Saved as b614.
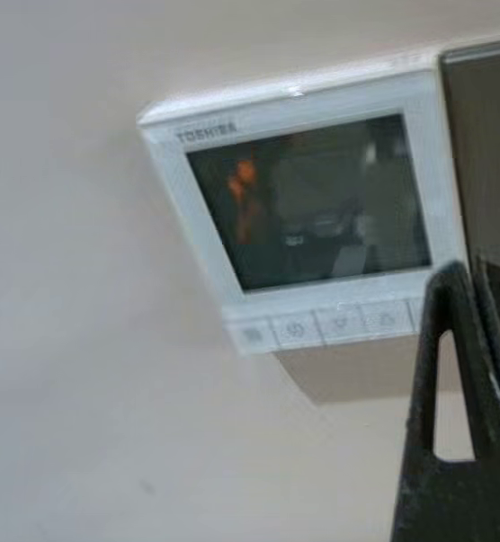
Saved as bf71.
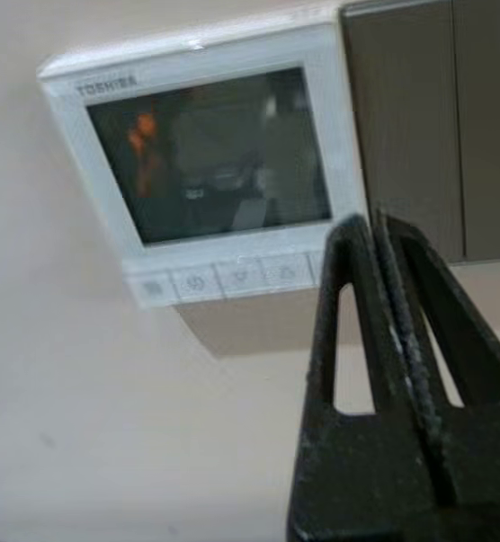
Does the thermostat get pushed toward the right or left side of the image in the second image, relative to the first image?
left
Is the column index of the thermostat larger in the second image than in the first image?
no
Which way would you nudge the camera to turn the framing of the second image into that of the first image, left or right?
left
